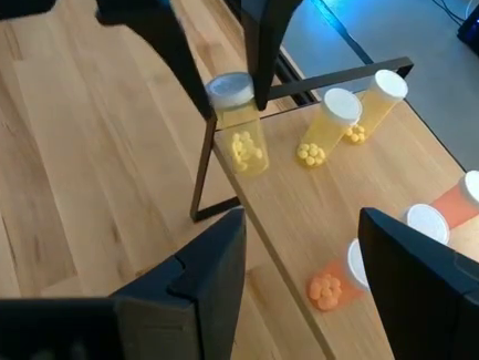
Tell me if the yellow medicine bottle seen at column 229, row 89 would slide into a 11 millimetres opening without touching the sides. no
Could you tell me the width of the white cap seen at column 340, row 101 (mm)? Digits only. 27
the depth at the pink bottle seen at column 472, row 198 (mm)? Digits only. 220
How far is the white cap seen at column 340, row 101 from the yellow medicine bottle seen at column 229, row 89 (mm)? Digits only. 79
